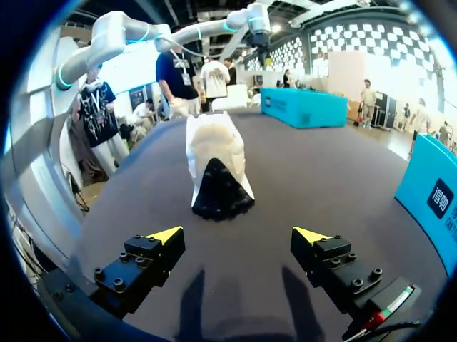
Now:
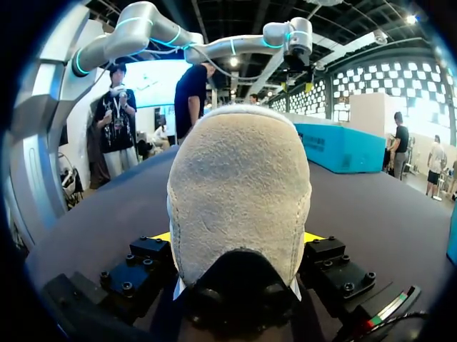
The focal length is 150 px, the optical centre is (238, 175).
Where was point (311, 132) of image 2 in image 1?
[276, 96]
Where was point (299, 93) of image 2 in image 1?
[275, 50]
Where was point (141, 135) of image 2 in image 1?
[120, 119]
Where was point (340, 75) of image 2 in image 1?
[318, 32]
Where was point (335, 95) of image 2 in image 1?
[314, 51]
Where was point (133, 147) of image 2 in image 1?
[117, 133]
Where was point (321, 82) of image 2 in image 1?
[298, 38]
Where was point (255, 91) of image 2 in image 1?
[228, 54]
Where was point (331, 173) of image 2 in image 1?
[293, 129]
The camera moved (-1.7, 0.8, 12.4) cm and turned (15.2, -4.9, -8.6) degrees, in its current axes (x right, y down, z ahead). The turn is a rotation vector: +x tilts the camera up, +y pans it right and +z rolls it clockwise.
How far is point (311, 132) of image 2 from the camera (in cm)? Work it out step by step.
In image 1: (276, 96)
Lens distortion: too large to triangulate
Depth ≈ 49.9 cm
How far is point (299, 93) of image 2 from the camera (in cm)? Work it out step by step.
In image 1: (275, 50)
Lens distortion: too large to triangulate
Depth ≈ 538.7 cm
